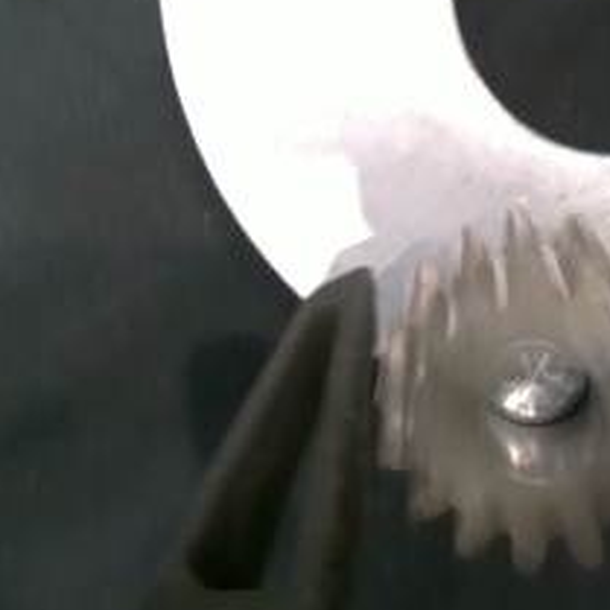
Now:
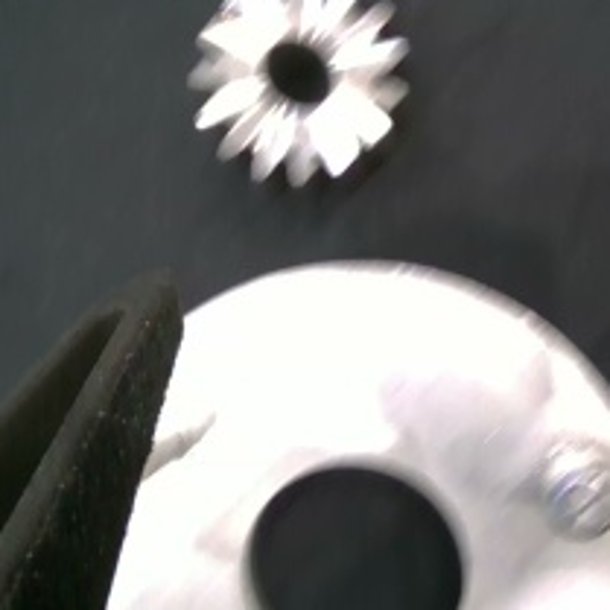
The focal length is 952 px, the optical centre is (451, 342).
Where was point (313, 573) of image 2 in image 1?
[535, 4]
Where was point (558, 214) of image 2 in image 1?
out of view
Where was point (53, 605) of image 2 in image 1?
on the gripper
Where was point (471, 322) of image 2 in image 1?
out of view
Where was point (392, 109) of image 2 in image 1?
out of view
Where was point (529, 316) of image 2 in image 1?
out of view
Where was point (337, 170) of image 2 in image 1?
out of view
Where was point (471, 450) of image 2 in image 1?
out of view
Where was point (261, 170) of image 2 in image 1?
out of view
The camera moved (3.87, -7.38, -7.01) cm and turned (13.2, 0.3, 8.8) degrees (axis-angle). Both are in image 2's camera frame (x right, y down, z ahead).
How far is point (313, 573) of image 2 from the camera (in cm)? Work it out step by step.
In image 1: (535, 4)
Lens distortion: small
Without the rotation = (535, 4) rotated by (-13.2, -0.3, -8.8) degrees = (492, 228)
Shift in y = 228 − 573 = -345 px
Pixels from centre = 228 − 342 = -114 px
Depth = (focal length × move down − pixels from centre × move ahead) / shift = (952 × (-7.38) − (-114) × (-7.01)) / (-345) = (-7025.76 − 799.14) / (-345) = -7824.9 / (-345) = 22.7 cm
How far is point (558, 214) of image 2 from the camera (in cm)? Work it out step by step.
In image 1: out of view, so can't triangulate
Estimated depth ≈ 21.9 cm
